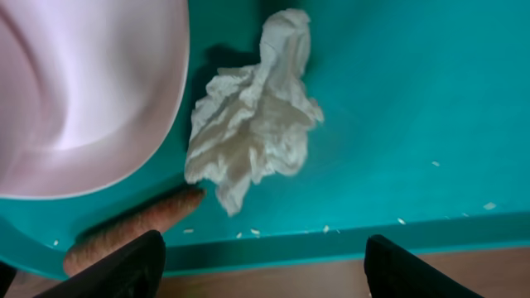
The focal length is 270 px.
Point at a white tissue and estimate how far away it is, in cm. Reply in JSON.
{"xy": [254, 116], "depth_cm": 11.2}
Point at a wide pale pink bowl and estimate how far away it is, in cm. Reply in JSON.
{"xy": [61, 169], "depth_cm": 14.4}
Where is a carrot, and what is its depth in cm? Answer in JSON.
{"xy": [164, 213], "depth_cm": 15.5}
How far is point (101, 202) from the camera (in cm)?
17.1
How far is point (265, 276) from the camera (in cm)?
23.0
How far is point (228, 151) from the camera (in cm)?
11.9
